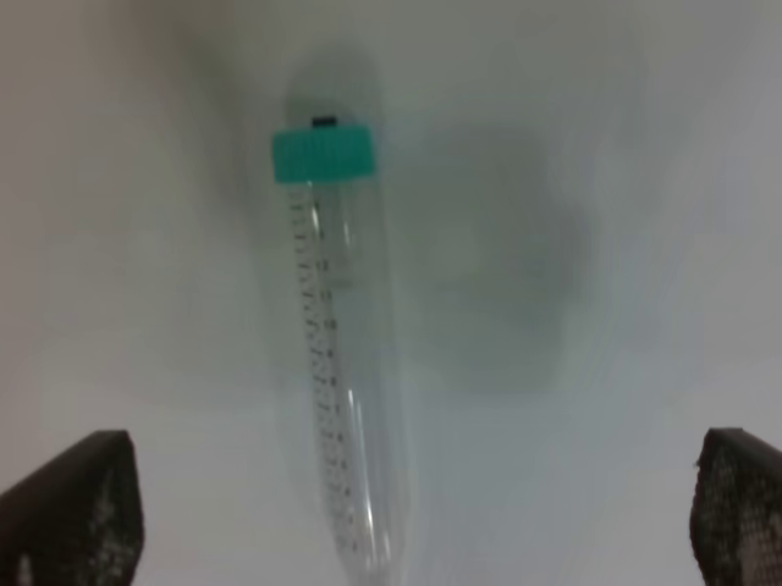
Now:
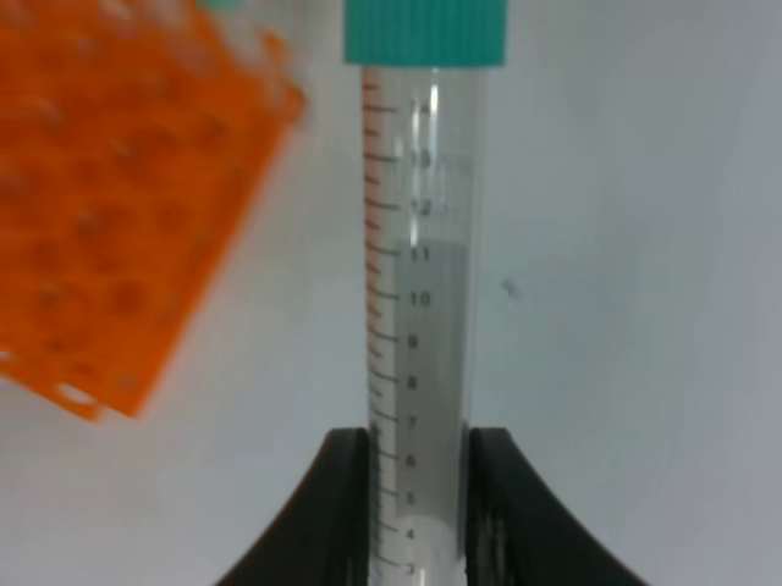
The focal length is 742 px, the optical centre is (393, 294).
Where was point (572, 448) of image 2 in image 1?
[504, 385]
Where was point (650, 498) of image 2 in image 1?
[658, 424]
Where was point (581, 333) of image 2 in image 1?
[464, 183]
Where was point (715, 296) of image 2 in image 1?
[696, 24]
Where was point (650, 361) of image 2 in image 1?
[602, 192]
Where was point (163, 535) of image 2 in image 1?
out of view
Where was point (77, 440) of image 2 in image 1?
out of view
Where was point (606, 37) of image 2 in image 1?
out of view
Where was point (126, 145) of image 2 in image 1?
out of view
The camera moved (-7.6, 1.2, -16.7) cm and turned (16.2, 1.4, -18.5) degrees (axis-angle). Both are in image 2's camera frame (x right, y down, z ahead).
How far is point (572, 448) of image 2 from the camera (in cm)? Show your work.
Same point in image 1: (504, 385)
Lens distortion: small
With the camera's turn undone = (504, 385) rotated by (-16.2, -1.4, 18.5) degrees = (421, 639)
Shift in y = 639 - 448 = 191 px
Pixels from centre = 639 - 294 = 345 px
Depth = (focal length * move down - pixels from centre * move ahead) / shift = (742 * 1.2 - 345 * (-16.7)) / 191 = (890.4 - (-5761.5)) / 191 = 6651.9 / 191 = 34.8 cm
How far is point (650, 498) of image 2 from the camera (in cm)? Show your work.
Same point in image 1: (658, 424)
Lens distortion: small
With the camera's turn undone = (658, 424) rotated by (-16.2, -1.4, 18.5) degrees = (570, 739)
Shift in y = 739 - 498 = 241 px
Pixels from centre = 739 - 294 = 445 px
Depth = (focal length * move down - pixels from centre * move ahead) / shift = (742 * 1.2 - 445 * (-16.7)) / 241 = (890.4 - (-7431.5)) / 241 = 8321.9 / 241 = 34.5 cm
